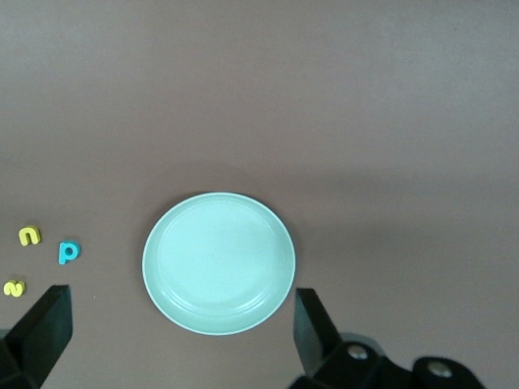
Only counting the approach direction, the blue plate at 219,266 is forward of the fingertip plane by 337 mm.
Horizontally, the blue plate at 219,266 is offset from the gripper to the right.
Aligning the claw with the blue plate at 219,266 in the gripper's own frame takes 25 mm to the right and 127 mm down.
